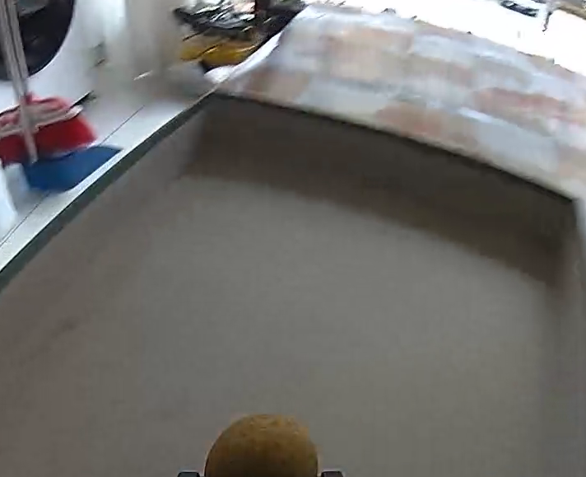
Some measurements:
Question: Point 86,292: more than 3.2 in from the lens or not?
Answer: yes

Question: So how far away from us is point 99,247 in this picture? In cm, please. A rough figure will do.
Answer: 21

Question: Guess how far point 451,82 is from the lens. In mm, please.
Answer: 432

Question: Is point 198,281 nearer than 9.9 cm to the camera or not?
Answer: no

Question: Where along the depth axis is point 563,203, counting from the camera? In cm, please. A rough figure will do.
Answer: 23

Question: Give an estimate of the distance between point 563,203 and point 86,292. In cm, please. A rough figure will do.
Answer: 23

